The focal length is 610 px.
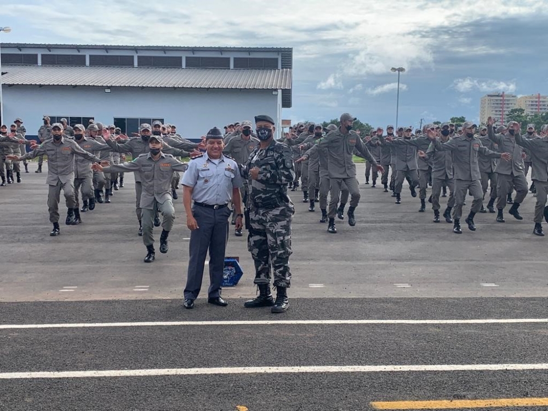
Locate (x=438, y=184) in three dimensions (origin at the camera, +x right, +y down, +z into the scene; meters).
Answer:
(3.91, -0.50, 14.58)

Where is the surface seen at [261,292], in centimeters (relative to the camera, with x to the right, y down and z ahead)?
(-15, 101, 711)

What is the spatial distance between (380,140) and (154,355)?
1665cm

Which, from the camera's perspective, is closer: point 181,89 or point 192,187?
point 192,187

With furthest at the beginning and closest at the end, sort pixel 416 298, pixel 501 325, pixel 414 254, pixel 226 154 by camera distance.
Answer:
pixel 226 154, pixel 414 254, pixel 416 298, pixel 501 325

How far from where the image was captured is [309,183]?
16344mm

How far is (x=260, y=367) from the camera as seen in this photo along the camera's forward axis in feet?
16.7

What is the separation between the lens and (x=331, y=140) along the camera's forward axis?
41.7 ft

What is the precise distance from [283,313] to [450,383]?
2.40 metres

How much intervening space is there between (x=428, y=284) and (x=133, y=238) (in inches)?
240

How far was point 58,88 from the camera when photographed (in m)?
43.8

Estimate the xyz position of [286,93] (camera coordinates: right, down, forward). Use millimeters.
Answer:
(1112, -10059, 55406)

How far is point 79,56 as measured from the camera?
50812mm

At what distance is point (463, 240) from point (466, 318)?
566 cm

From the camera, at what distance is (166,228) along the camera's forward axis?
34.0 feet

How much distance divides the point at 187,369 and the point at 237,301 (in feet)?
7.54

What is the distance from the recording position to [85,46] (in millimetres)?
50531

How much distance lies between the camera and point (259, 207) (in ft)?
23.2

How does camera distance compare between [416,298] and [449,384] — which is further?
[416,298]

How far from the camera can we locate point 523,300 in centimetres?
734

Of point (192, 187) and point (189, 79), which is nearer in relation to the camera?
point (192, 187)

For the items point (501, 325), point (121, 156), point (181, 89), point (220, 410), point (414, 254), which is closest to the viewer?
point (220, 410)

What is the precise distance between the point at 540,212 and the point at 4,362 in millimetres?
10502
